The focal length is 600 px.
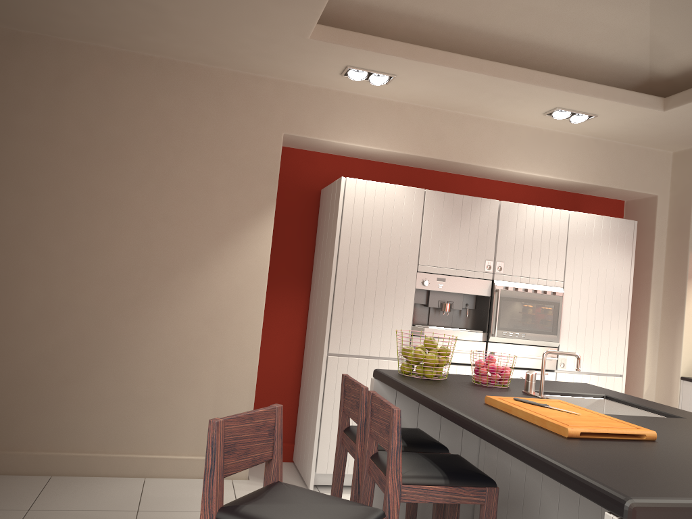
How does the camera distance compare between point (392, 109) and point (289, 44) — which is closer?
point (289, 44)

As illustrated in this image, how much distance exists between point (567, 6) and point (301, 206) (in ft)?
8.05

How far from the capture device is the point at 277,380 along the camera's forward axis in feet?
16.2

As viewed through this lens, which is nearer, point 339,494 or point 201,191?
point 339,494

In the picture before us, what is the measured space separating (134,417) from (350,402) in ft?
6.71

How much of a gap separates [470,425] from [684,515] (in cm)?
84

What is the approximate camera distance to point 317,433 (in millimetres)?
4265

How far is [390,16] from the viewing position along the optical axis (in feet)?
13.1

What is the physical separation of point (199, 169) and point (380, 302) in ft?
5.42

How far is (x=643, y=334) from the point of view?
5392mm

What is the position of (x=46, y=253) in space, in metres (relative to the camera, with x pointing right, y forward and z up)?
(-2.06, 4.12, 0.02)

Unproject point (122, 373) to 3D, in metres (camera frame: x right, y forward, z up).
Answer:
(-1.58, 4.23, -0.83)

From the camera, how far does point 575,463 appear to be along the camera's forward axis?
1710mm

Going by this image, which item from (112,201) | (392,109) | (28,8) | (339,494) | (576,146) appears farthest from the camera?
(576,146)

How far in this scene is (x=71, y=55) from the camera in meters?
4.20

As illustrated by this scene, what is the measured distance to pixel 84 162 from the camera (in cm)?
420

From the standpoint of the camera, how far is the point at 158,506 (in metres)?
3.72

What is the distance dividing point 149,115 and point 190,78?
16.4 inches

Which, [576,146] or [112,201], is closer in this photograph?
[112,201]

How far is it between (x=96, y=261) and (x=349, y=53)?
7.41ft

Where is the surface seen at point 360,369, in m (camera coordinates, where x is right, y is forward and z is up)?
(0.11, 4.35, -0.83)

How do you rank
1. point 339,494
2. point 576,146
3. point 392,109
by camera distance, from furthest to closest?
point 576,146 → point 392,109 → point 339,494

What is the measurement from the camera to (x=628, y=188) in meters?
5.33
